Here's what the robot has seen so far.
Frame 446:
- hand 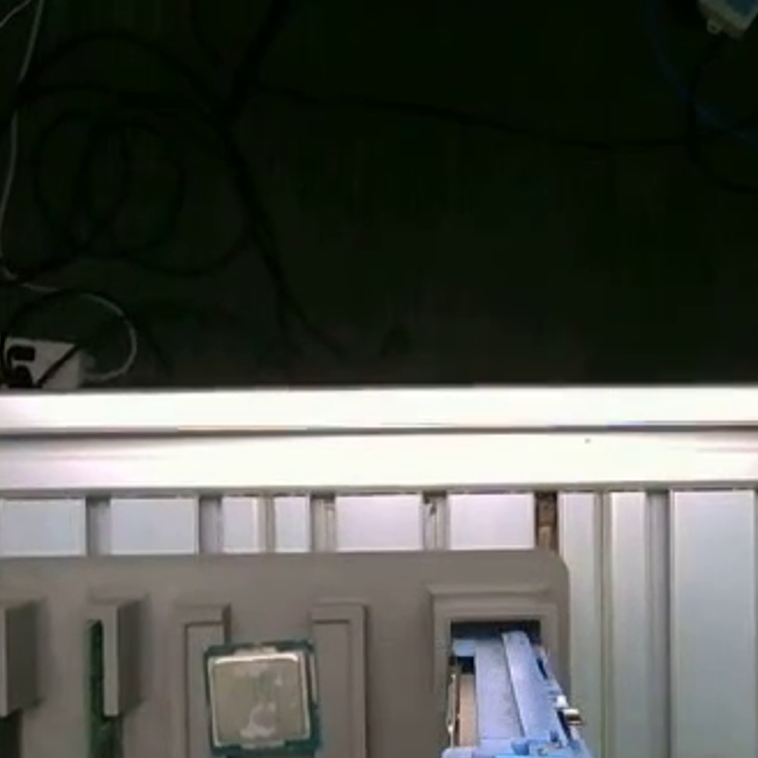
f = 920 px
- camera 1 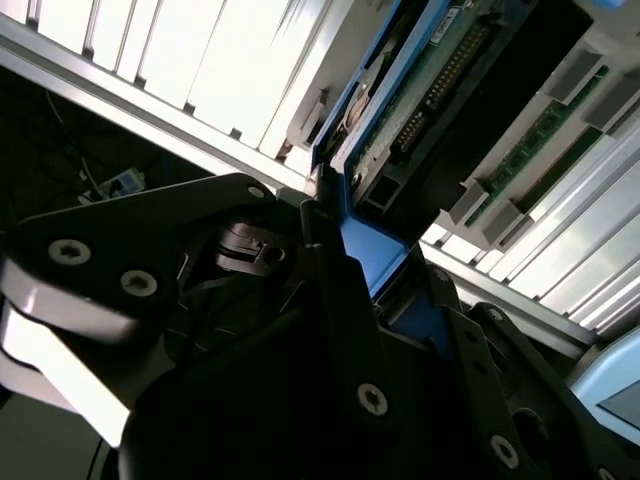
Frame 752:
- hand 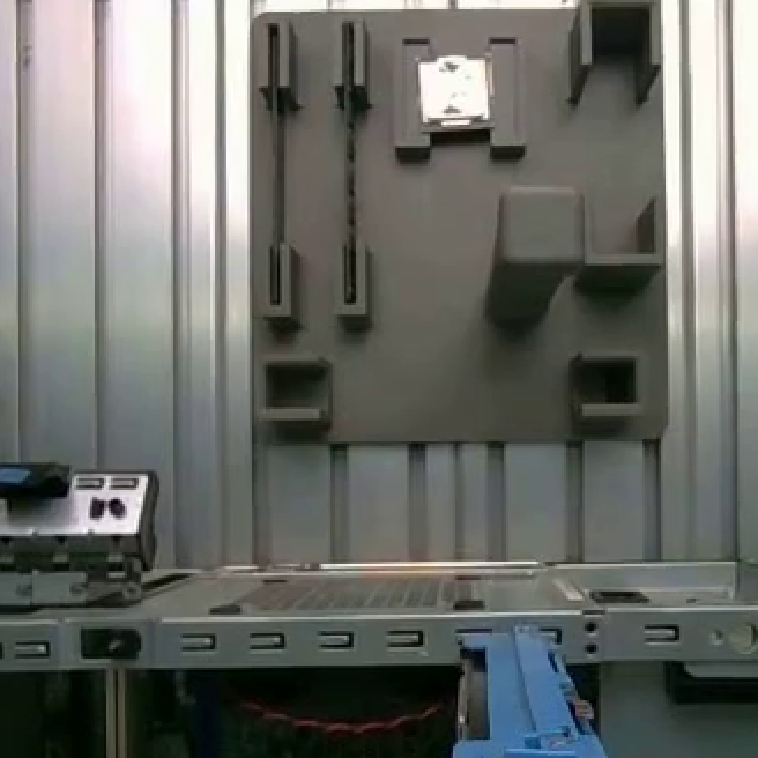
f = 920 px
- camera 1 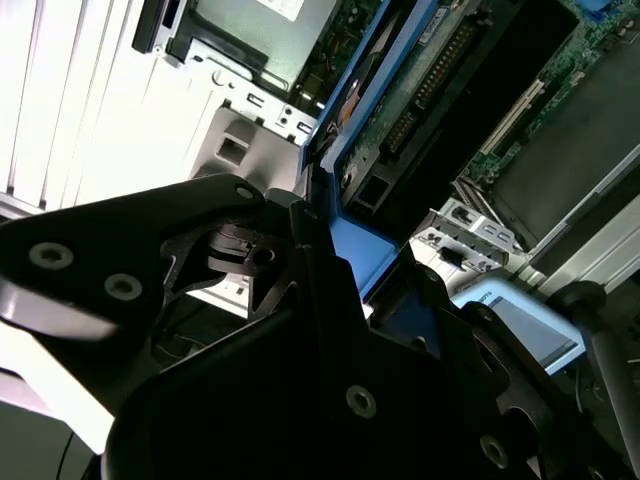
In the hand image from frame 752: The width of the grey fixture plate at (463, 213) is 0.202 m.
